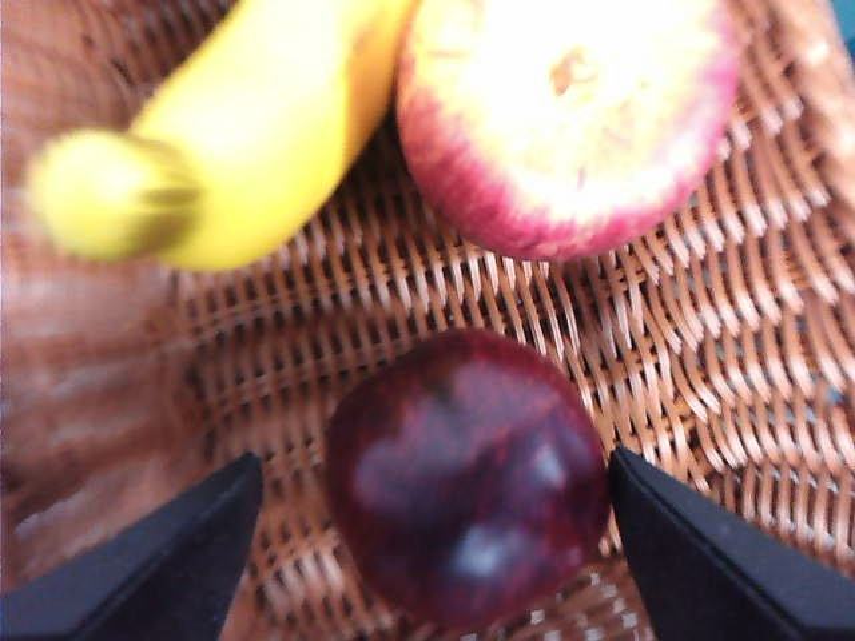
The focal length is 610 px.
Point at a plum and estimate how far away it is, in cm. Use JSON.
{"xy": [468, 478], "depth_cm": 10.7}
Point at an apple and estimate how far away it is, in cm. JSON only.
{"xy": [569, 122], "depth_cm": 11.4}
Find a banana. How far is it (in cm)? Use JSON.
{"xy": [213, 148], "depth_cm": 10.0}
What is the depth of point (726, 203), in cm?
15.3
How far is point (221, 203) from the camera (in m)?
0.104
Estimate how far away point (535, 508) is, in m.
0.106
